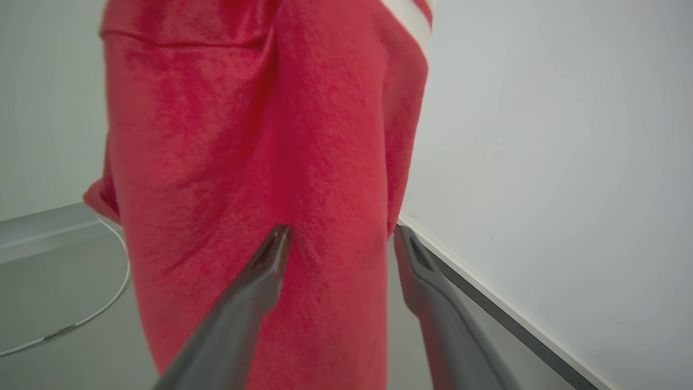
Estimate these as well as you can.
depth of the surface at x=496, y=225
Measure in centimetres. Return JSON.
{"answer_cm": 49.1}
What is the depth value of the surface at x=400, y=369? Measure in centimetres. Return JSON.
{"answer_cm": 43.4}
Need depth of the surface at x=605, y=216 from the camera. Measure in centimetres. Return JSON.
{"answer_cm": 39.7}
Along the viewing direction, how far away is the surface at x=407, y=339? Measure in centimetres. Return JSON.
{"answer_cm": 45.0}
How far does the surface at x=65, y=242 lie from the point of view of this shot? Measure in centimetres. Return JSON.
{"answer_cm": 39.7}
